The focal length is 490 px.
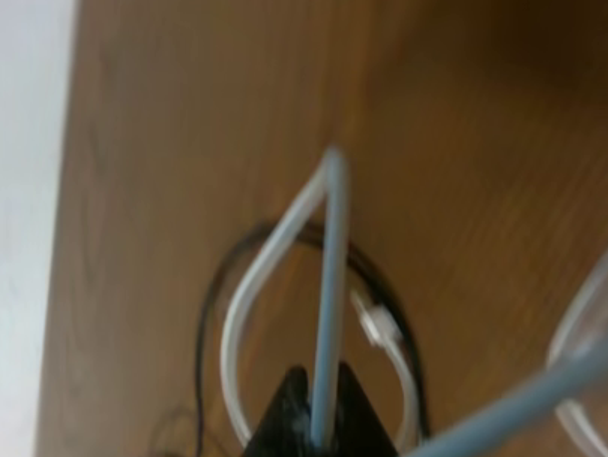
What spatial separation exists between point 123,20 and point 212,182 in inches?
6.56

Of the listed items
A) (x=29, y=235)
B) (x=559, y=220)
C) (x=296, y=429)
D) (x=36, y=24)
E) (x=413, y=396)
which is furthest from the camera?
(x=29, y=235)

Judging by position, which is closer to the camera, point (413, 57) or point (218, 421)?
point (413, 57)

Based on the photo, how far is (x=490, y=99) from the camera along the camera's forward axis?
186 mm

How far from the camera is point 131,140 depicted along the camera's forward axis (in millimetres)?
403

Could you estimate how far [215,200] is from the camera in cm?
32.9

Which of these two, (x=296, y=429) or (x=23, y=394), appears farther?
(x=23, y=394)

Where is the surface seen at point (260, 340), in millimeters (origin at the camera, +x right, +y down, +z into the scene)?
(-28, 72, 315)

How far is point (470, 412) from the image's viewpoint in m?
0.21

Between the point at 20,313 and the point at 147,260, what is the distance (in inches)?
12.30

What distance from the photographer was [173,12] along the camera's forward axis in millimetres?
334

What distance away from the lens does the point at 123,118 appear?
1.341ft

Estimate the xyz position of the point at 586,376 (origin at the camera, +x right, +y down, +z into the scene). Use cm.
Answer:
(10.3, 5.4, 17.6)

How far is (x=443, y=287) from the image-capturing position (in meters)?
0.21

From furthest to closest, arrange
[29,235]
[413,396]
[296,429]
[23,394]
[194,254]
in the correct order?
[23,394], [29,235], [194,254], [413,396], [296,429]

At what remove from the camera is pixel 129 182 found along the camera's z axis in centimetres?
41.6

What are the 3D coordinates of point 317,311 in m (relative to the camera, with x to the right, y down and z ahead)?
(0.008, 0.047, 0.272)

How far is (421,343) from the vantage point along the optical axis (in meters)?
0.23

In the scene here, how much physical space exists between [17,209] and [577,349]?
54.9cm

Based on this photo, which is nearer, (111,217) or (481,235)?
(481,235)

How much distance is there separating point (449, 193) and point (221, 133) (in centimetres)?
16.4

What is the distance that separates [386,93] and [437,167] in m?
0.04

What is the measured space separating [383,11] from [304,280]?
0.472 feet
